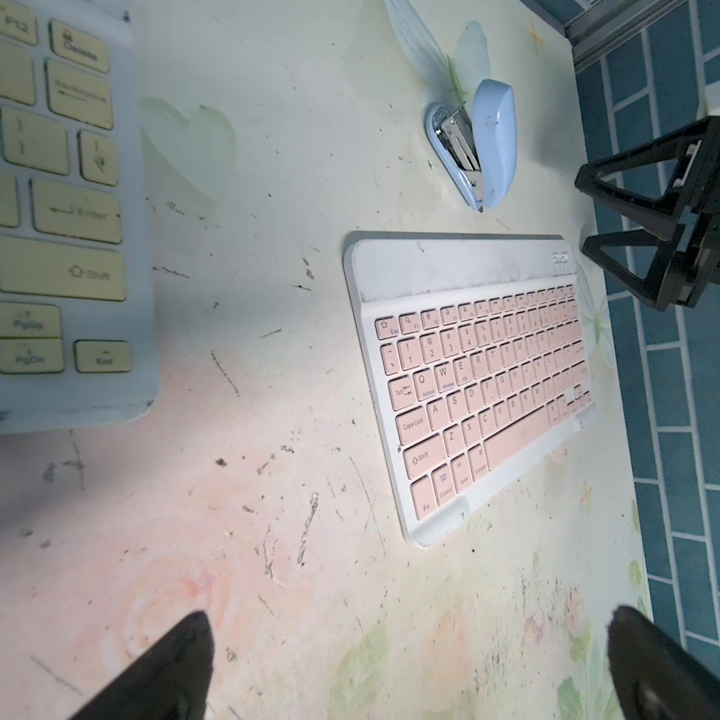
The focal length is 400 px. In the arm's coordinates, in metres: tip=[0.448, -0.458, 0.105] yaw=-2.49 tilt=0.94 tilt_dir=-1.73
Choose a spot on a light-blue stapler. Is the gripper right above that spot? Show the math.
Light-blue stapler: pixel (484, 149)
Where the gripper would land: (256, 544)
Error right in the picture ≈ 0.114 m
Error up in the picture ≈ 0.194 m
Picture right, in the arm's axes = (cos(yaw), sin(yaw)) = (cos(-2.49), sin(-2.49)) = (-0.795, -0.606)
Picture up, in the arm's axes = (-sin(yaw), cos(yaw)) = (0.606, -0.795)
Move = error right × picture right + error up × picture up = 0.114 × (-0.795, -0.606) + 0.194 × (0.606, -0.795) = (0.027, -0.223) m
Goal = tip + move = (0.448, -0.458) + (0.027, -0.223) = (0.475, -0.681) m
Length of the move = √(0.027² + (-0.223)²) = 0.225 m
Lined up (within 0.02 m)? 0.225 ≥ 0.02, so no
